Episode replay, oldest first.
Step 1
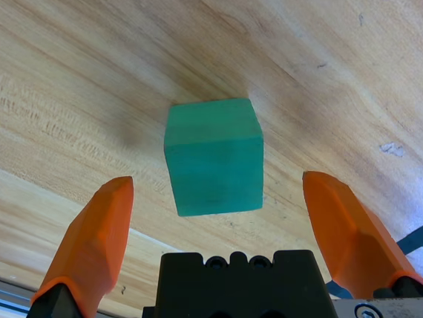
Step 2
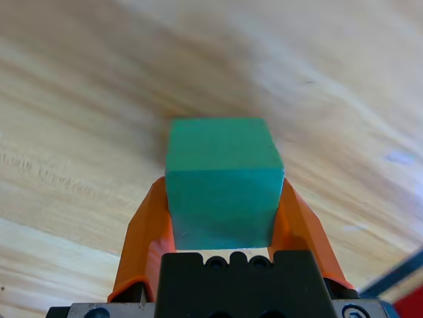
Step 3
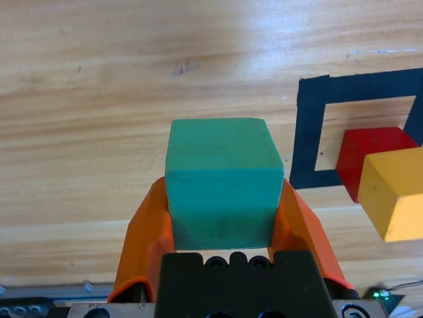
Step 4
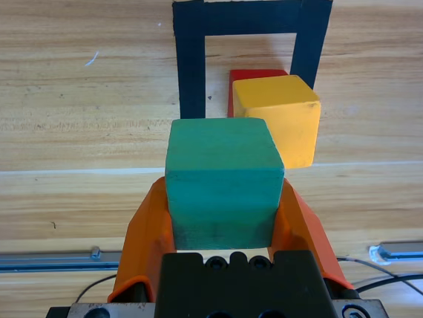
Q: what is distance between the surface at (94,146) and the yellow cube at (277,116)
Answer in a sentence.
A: As the crow flies, the surface at (94,146) to the yellow cube at (277,116) is 16.3 cm.
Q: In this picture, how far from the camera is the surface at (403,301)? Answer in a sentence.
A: The image puts the surface at (403,301) at a depth of 41.8 cm.
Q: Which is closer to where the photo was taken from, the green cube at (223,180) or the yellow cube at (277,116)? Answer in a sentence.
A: In this photo, of the green cube at (223,180) and the yellow cube at (277,116), the one closer to the camera is the green cube.
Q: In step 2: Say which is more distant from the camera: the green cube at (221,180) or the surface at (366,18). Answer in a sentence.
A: As for the green cube at (221,180) and the surface at (366,18), the farther away is the surface at (366,18).
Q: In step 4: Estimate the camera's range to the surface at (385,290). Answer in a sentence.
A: The surface at (385,290) has a depth from the camera of 39.8 cm.
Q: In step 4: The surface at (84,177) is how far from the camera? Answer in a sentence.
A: The surface at (84,177) appears at a camera distance of 26.1 cm.
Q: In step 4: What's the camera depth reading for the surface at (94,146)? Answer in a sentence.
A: The distance from the camera to the surface at (94,146) is 24.3 cm.
